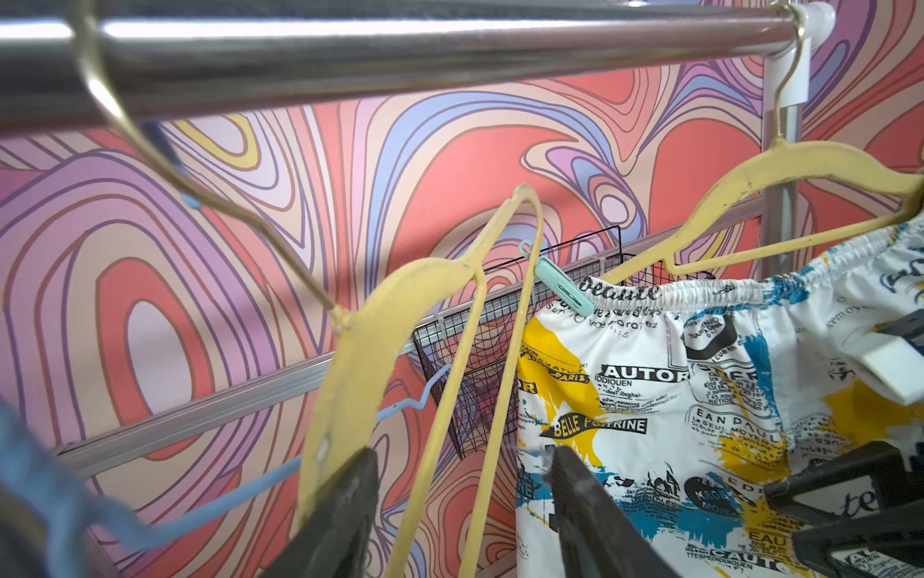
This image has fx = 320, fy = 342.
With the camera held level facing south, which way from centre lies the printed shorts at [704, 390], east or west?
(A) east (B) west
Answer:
B
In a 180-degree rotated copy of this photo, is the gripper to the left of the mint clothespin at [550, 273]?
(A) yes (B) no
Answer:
B
